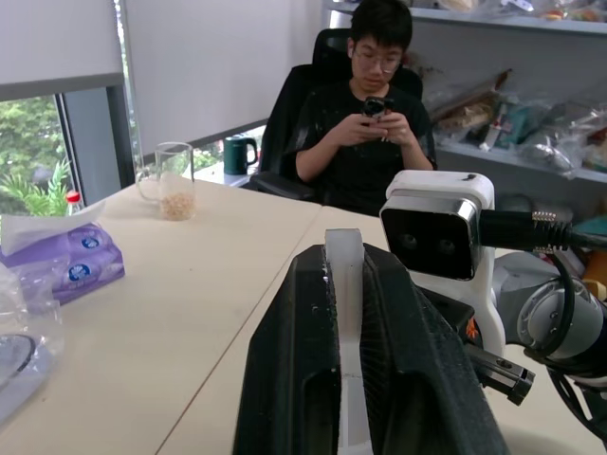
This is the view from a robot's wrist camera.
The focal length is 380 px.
Q: The point at (45,353) vs the plunger @ (343,285): how much deeper into the scene is the first? [inches] Just the number.
A: 10.5
Q: Out of the point at (13,237) and the point at (25,391), which one is the farther away?
A: point at (13,237)
Q: How long would a straight line from the plunger @ (343,285) to the point at (25,391) be? [inches] Just the number.
A: 14.7
Q: Please determine how far apart the point at (73,324) and the point at (13,237) are. [inches] Just the number.
A: 4.6
Q: How far back from the lens is the point at (11,440)? [inches] Just the number.
A: 11.6
